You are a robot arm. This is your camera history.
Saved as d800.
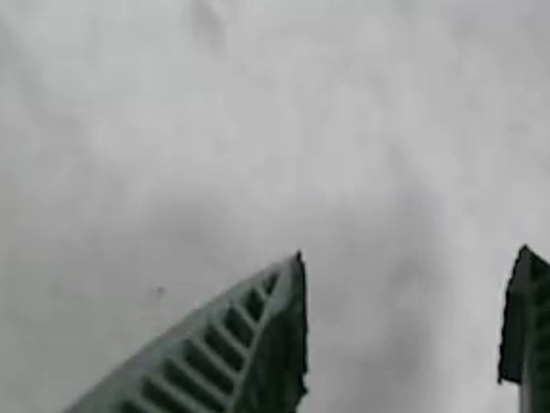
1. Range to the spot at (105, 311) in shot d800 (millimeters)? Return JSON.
{"value_mm": 133}
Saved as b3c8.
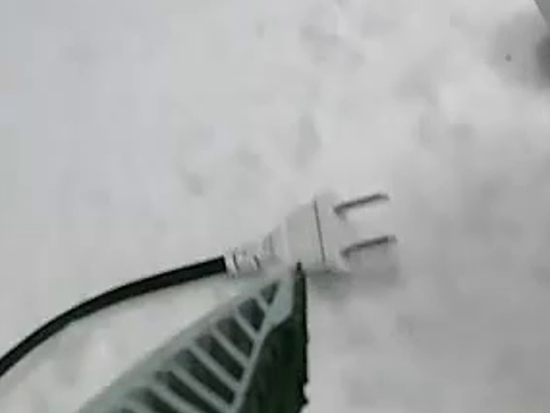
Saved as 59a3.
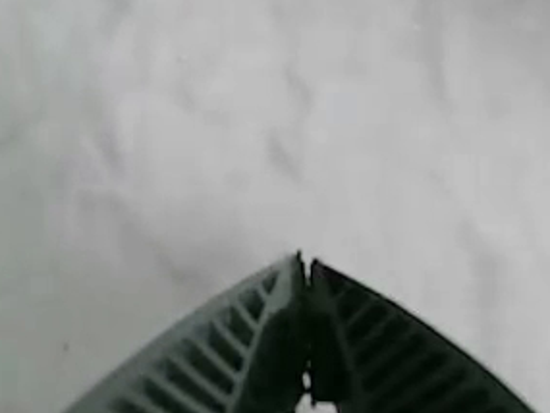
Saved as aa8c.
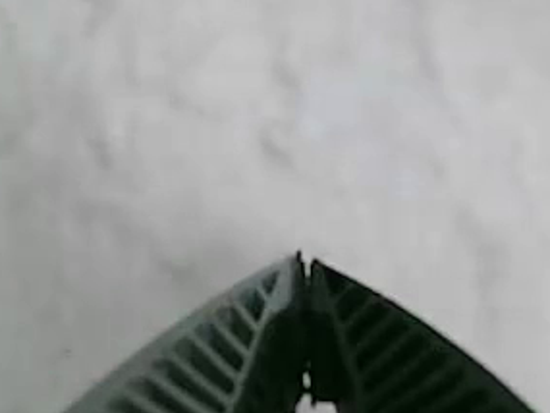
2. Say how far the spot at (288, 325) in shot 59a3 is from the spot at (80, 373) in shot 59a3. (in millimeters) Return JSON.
{"value_mm": 63}
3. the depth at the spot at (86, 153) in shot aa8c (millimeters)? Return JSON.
{"value_mm": 169}
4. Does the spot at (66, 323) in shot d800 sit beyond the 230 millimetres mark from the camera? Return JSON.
{"value": false}
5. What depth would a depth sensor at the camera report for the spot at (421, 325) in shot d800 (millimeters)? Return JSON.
{"value_mm": 128}
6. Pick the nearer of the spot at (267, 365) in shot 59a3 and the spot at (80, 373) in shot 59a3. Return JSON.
{"value": "spot at (267, 365) in shot 59a3"}
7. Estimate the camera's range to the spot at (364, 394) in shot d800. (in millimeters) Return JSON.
{"value_mm": 129}
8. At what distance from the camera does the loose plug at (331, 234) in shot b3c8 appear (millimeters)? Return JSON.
{"value_mm": 250}
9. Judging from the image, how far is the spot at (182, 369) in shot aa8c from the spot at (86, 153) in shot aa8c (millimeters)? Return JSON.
{"value_mm": 73}
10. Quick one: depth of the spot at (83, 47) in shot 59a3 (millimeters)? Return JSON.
{"value_mm": 173}
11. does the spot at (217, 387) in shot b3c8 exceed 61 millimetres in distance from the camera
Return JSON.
{"value": true}
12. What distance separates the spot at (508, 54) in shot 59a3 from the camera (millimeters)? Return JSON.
{"value_mm": 148}
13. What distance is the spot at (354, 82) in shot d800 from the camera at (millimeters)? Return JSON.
{"value_mm": 130}
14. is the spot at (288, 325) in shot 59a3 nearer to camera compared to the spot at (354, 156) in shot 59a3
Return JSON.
{"value": true}
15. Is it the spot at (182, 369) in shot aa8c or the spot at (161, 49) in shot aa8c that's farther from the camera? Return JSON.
{"value": "spot at (161, 49) in shot aa8c"}
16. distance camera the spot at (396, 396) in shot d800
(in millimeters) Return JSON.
{"value_mm": 128}
